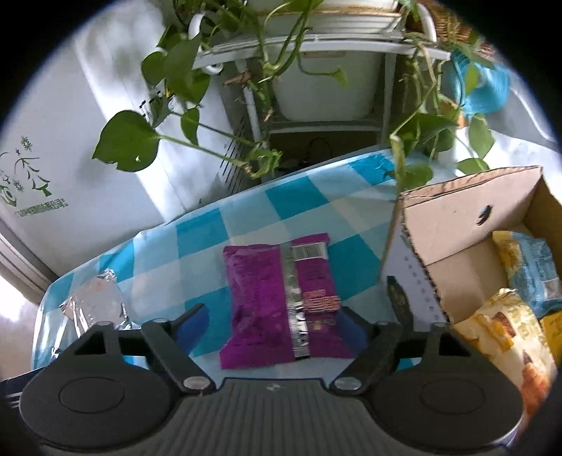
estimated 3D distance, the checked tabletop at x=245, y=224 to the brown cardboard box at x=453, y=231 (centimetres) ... 19
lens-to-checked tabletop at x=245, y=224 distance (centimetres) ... 27
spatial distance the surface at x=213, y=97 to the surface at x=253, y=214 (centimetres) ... 25
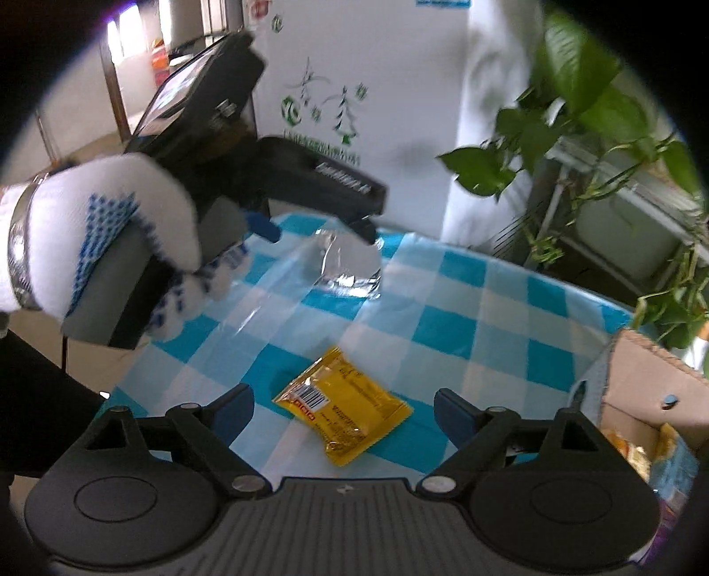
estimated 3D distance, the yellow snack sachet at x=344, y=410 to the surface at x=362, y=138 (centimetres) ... 35
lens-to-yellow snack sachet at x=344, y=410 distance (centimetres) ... 22
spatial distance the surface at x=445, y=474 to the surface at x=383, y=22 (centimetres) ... 41
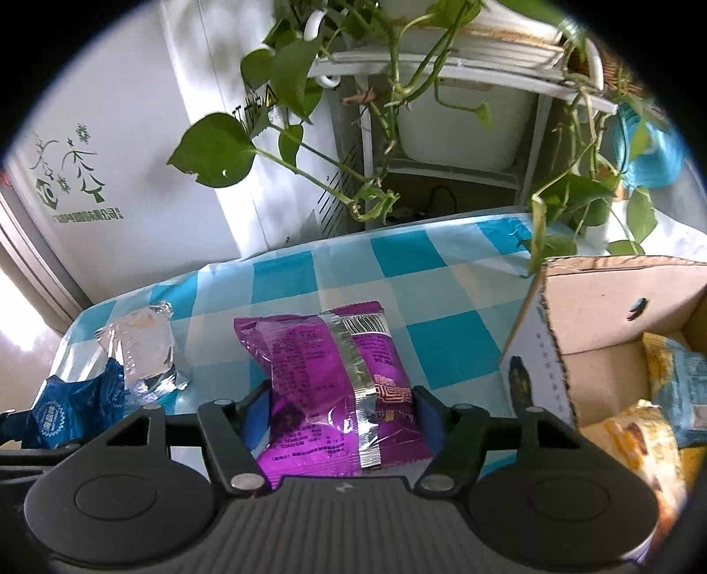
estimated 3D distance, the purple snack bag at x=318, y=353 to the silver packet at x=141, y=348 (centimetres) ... 15
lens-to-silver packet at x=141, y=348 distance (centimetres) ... 20
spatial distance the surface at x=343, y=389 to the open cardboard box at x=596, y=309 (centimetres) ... 14
